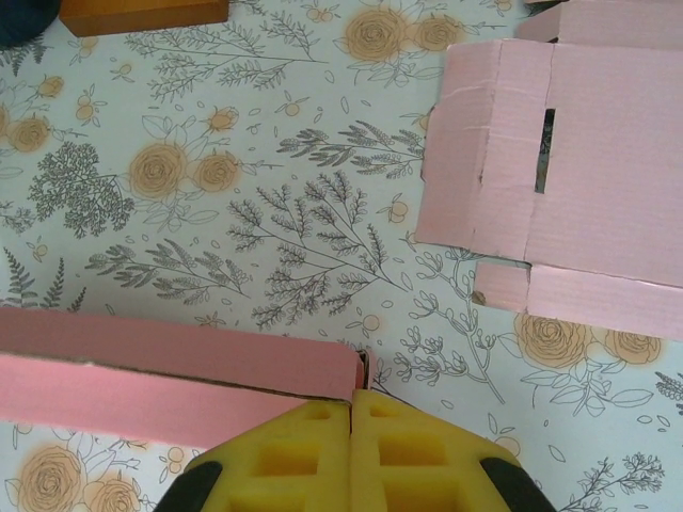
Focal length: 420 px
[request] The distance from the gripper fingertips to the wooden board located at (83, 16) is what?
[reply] About 34.4 cm
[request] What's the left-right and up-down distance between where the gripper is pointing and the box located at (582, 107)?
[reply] 13.5 cm right / 4.9 cm up
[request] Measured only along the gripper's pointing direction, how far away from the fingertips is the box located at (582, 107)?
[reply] About 17.7 cm
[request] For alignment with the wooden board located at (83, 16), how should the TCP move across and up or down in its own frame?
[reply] 18.6 cm left / 10.2 cm up
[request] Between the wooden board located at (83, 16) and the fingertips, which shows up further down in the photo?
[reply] The fingertips
